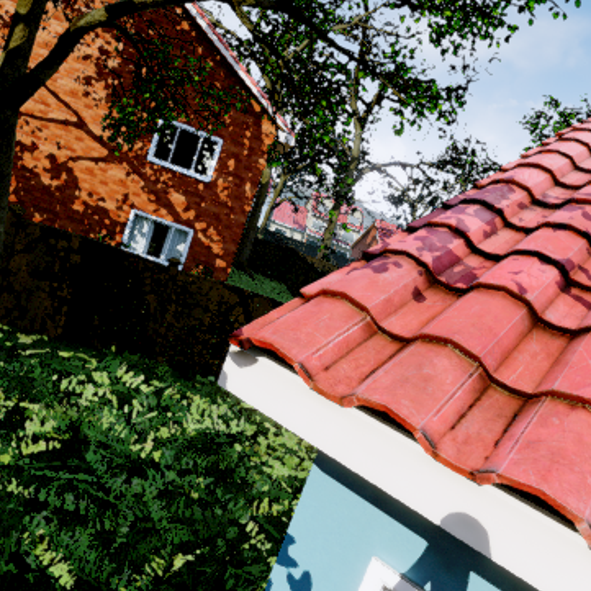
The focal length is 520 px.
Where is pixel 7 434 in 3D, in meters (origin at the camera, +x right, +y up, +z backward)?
(-4.21, -2.07, -7.83)

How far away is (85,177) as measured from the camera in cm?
1663

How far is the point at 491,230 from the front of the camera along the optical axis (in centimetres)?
324

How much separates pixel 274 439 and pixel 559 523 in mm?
9198

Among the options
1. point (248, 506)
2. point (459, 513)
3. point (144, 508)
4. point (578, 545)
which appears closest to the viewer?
point (578, 545)

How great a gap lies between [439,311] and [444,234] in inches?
27.7

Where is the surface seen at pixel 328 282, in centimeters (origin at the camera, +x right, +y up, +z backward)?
(18, 6, -273)

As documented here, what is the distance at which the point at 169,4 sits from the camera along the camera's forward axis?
9141 mm

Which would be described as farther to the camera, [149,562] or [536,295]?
[149,562]

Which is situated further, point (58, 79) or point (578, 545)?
point (58, 79)

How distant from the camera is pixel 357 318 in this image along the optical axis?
2.37m

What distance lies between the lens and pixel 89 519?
661 cm

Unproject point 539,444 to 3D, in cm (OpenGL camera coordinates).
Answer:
(82, -50, -170)

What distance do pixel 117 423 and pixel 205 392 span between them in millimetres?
2764

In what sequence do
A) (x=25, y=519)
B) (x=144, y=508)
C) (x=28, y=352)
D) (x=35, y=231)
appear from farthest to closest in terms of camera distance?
(x=35, y=231)
(x=28, y=352)
(x=144, y=508)
(x=25, y=519)

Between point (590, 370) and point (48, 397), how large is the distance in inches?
350

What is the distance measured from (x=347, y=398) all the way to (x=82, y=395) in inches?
341

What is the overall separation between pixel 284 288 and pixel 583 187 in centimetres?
2821

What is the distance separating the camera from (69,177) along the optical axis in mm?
16559

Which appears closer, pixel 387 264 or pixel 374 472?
pixel 374 472

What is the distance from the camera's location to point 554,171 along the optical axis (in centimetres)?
401

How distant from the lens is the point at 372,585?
2.52m

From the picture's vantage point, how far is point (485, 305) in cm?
240
